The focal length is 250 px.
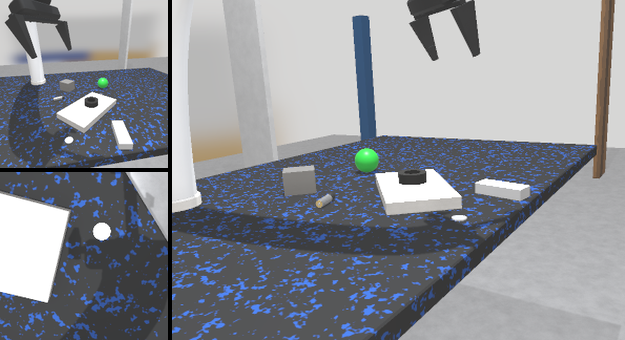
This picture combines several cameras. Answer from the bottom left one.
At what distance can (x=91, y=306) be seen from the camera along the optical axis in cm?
36.9

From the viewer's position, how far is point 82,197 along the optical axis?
327 millimetres

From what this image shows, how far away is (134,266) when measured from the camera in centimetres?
34.8

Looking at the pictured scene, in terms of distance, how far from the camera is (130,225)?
0.33 m

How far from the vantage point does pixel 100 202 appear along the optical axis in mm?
327

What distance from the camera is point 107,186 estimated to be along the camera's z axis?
1.052 feet
